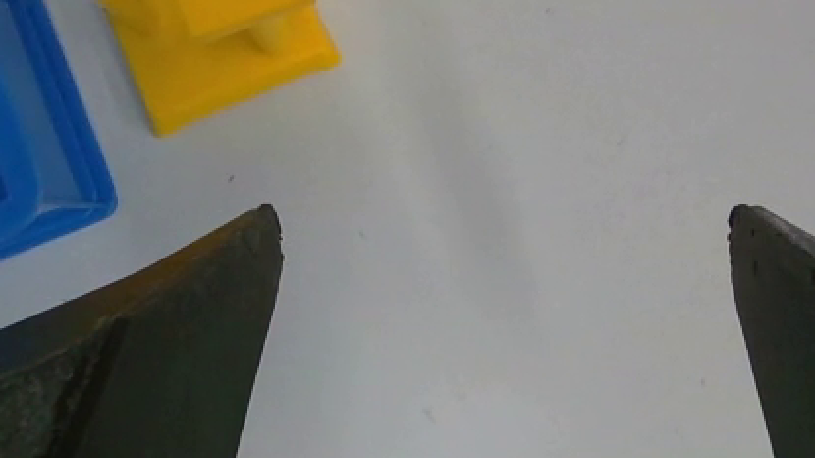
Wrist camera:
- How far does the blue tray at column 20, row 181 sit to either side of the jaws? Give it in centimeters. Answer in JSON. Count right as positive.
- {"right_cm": -13.6}
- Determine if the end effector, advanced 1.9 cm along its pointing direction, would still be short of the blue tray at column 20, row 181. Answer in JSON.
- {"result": true}
